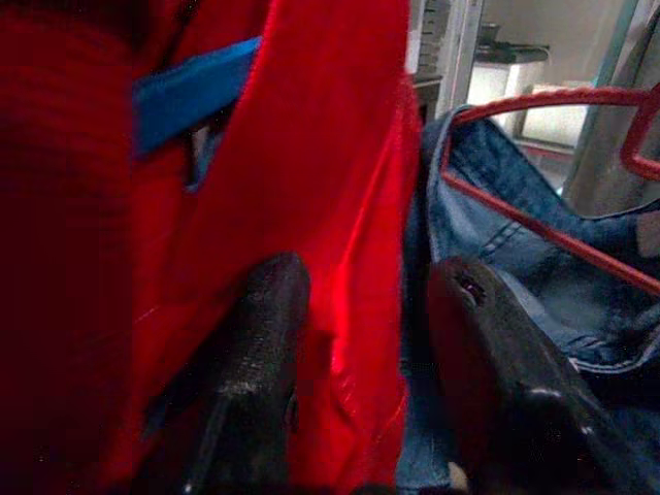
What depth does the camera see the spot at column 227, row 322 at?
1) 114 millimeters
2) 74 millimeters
2) 74 millimeters
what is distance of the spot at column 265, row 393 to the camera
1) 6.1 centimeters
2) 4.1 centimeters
1) 6.1 centimeters
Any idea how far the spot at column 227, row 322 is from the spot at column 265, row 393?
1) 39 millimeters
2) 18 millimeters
2) 18 millimeters
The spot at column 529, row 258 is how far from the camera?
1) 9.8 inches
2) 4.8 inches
1) 9.8 inches
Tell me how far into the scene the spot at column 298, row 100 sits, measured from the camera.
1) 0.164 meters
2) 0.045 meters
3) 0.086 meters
3) 0.086 meters
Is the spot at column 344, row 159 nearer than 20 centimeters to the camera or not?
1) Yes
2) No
1) Yes
